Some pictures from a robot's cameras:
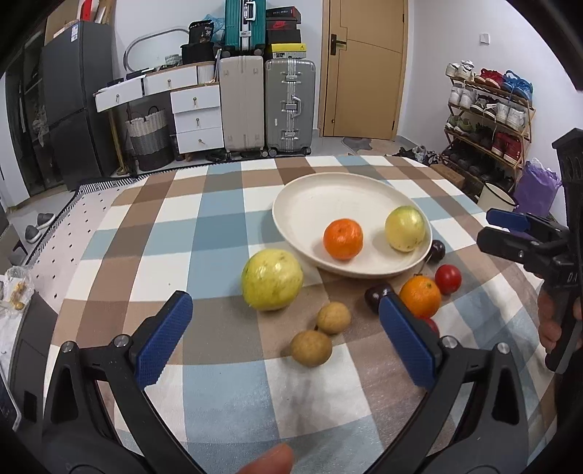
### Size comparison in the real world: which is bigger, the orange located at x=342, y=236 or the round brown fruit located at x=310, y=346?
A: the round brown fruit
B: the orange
B

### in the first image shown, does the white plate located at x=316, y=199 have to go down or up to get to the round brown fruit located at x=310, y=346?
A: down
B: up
A

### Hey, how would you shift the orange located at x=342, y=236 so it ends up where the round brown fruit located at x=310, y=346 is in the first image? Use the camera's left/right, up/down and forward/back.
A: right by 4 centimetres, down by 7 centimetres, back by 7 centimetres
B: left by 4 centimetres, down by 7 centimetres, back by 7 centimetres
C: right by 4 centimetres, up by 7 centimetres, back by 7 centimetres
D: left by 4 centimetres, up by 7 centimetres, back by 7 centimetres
B

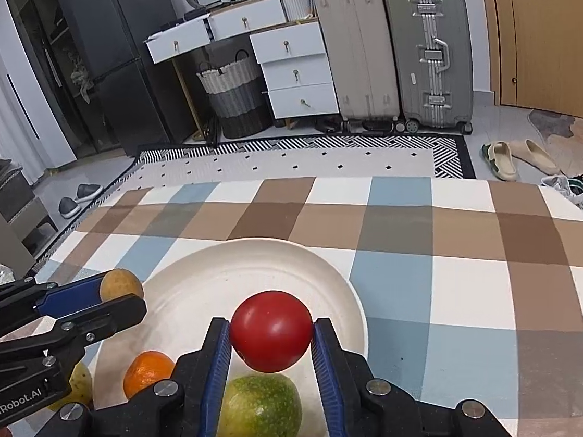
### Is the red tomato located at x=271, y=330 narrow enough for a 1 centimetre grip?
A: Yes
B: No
B

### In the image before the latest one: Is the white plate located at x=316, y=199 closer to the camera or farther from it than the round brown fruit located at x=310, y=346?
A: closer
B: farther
B

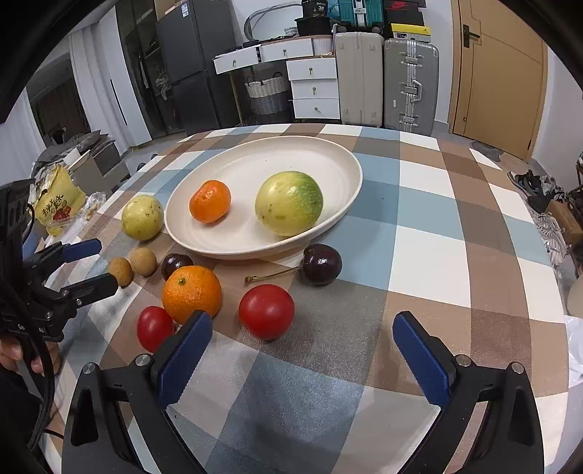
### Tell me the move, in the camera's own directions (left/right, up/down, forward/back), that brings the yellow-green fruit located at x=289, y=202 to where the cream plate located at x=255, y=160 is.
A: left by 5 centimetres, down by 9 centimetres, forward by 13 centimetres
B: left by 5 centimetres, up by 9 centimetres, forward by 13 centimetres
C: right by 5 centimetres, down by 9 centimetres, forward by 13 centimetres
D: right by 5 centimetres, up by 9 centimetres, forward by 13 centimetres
B

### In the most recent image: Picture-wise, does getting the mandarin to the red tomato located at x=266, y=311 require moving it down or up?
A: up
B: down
B

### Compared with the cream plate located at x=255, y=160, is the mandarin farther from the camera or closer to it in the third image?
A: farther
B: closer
B

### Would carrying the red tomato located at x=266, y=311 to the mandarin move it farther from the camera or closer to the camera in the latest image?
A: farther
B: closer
A

